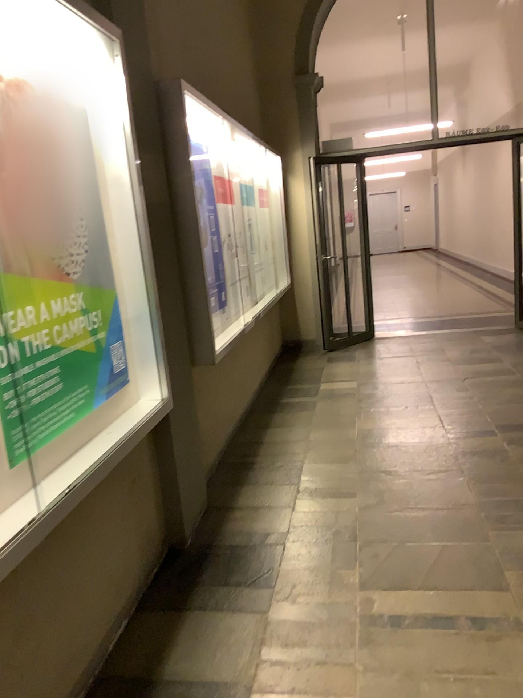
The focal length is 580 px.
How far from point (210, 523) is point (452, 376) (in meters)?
2.81

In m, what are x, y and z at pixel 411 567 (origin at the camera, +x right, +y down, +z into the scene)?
(0.63, 0.93, 2.39)

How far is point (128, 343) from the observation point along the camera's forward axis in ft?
7.66

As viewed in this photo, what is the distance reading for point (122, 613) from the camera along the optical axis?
7.25 ft

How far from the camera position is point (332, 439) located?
3900 mm

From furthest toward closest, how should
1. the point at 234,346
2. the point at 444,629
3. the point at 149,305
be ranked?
the point at 234,346
the point at 149,305
the point at 444,629

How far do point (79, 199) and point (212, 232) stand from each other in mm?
1869

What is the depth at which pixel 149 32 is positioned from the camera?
8.95 feet

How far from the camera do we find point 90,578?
1967mm

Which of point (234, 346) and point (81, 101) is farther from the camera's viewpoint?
point (234, 346)

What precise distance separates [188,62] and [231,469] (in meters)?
2.56

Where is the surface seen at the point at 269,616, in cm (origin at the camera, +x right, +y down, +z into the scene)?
(4, 104, 218)

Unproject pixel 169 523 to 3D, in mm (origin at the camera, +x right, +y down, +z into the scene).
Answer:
(-420, 836, 2656)

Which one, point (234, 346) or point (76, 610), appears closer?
point (76, 610)

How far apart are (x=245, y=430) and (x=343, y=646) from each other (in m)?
2.29

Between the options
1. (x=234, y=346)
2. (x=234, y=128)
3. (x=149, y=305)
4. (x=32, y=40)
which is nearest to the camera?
(x=32, y=40)

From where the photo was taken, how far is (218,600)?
2.31 metres

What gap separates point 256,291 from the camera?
191 inches

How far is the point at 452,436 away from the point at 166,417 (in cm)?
201

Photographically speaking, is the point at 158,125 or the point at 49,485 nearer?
the point at 49,485

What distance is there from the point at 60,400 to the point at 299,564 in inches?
51.8

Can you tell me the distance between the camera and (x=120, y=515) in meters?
2.24

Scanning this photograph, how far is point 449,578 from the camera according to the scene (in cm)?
229
